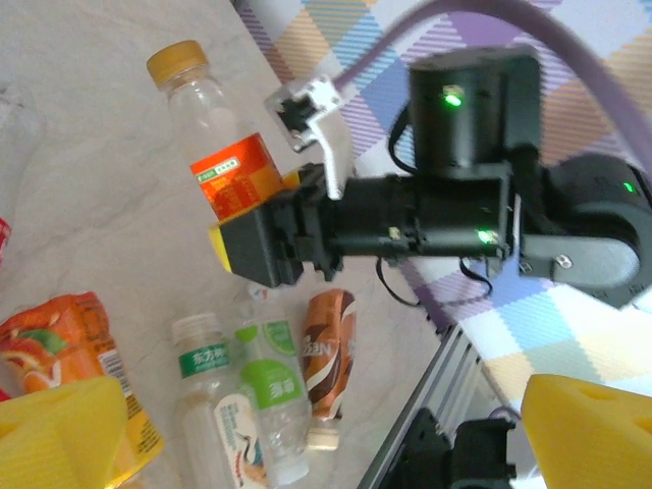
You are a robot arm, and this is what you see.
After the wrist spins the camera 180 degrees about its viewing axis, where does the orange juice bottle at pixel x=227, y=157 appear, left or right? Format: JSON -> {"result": "right"}
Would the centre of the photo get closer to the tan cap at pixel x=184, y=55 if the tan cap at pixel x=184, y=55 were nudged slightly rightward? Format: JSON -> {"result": "yes"}
